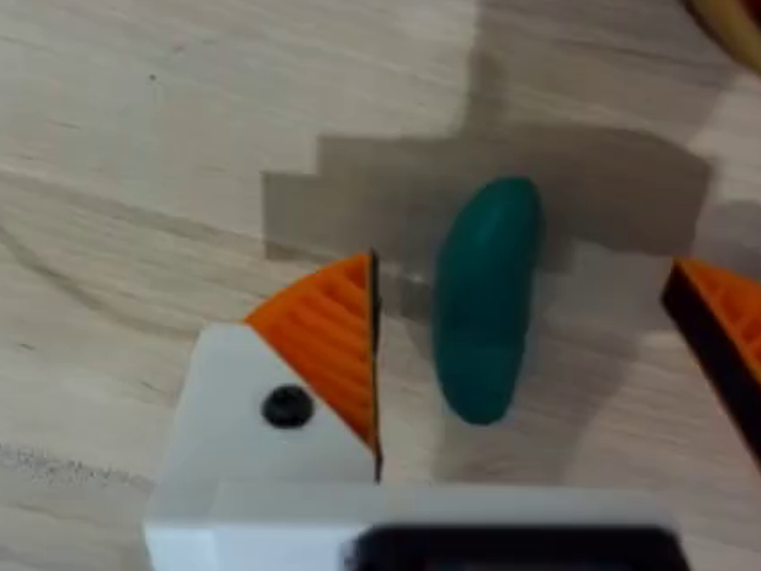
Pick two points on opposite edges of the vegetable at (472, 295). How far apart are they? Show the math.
True span ≈ 3.2 cm
Opposite edges: (430, 288), (531, 306)
Span in the image = sqrt((531 - 430)^2 + (306 - 288)^2) = 103 px
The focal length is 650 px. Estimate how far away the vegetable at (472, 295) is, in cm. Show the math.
Depth = focal length * true span / span in the image = 650 * 3.2 / 103 = 20.2 cm
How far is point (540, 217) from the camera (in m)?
0.194
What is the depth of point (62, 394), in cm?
27.2
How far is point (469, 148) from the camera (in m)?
0.205
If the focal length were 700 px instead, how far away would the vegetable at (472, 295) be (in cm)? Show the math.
Depth = focal length * true span / span in the image = 700 * 3.2 / 103 = 21.7 cm
